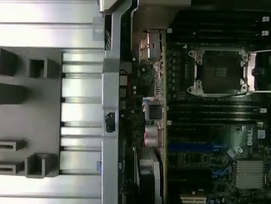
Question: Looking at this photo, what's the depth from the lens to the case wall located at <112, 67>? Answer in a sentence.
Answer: That's 27.3 centimetres.

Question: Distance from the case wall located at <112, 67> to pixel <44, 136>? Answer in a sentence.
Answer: My estimate is 22.5 centimetres.

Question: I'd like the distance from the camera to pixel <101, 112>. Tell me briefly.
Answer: Approximately 43.7 centimetres.

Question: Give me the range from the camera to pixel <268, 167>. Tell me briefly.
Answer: 42.0 centimetres.

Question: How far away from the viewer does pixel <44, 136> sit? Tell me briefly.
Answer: Maybe 43.6 centimetres.

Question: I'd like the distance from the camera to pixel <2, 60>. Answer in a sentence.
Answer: It's roughly 40.0 centimetres from the lens.

